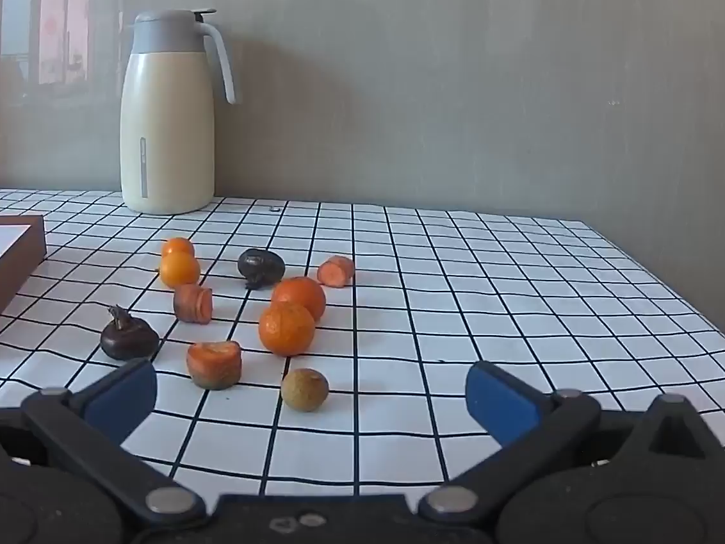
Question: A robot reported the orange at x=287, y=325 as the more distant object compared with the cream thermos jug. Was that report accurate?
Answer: No.

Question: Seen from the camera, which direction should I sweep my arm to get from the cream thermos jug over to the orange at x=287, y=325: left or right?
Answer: Right.

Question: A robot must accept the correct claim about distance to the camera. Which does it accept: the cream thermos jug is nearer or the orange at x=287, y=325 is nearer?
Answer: The orange is nearer.

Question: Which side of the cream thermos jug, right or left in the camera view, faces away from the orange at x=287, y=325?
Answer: Left.

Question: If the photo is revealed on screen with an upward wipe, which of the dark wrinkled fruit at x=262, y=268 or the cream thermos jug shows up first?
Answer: The dark wrinkled fruit.

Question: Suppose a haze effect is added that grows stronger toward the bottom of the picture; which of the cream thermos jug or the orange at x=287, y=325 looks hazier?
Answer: The orange.

